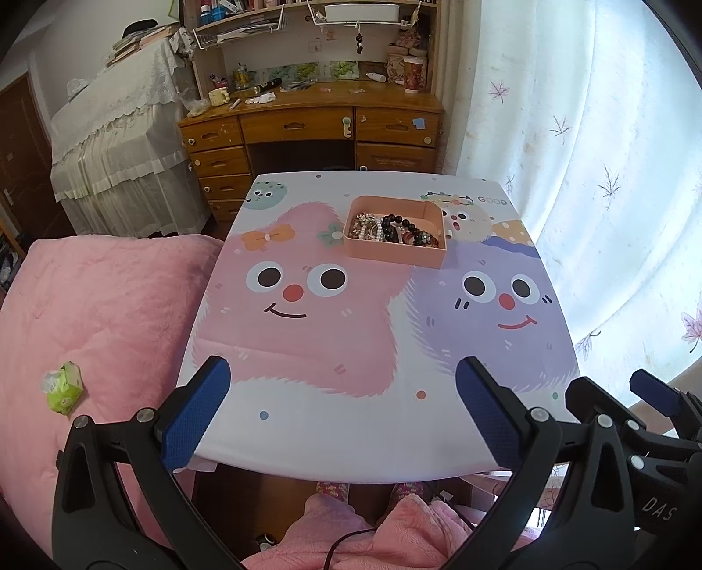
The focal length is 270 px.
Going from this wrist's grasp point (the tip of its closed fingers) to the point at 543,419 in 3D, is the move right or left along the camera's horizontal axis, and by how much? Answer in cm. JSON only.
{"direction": "right", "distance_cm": 6.2}

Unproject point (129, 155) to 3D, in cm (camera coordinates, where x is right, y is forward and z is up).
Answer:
(-114.1, 98.7, 63.7)

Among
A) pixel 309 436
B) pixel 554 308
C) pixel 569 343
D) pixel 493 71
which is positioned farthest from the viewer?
pixel 493 71

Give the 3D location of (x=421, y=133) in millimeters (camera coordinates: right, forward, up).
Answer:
(310, 946, 572)

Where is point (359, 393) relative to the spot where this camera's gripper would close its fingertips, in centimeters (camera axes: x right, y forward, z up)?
(2.0, 20.9, -12.4)

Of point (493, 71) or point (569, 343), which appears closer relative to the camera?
point (569, 343)

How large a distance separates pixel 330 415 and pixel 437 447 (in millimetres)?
149

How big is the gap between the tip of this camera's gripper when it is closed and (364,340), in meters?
0.267

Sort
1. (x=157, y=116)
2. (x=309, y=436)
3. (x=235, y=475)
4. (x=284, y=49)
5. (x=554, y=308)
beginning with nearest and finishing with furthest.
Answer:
(x=309, y=436)
(x=554, y=308)
(x=235, y=475)
(x=157, y=116)
(x=284, y=49)

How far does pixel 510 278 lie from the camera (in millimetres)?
443

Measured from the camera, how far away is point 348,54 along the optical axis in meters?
1.101

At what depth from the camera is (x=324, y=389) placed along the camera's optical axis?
345 mm

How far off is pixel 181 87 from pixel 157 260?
1.025 m

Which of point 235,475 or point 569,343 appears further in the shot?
point 235,475

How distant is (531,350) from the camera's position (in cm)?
35.3

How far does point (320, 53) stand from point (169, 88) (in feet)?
2.724

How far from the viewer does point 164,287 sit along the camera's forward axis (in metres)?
0.627

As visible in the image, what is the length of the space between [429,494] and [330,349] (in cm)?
80.3

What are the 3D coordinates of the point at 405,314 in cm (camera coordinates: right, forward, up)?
(9.4, 41.1, -6.0)

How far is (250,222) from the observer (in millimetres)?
560

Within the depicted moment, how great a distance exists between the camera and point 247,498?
0.717m

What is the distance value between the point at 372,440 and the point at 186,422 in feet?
0.975

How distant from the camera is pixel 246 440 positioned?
0.298 m

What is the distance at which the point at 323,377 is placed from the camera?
355 millimetres

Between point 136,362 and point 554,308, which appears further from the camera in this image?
point 136,362

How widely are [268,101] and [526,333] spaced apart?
1.205 meters

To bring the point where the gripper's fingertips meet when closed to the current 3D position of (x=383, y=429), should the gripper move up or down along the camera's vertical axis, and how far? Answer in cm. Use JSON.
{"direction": "down", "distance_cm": 16.5}
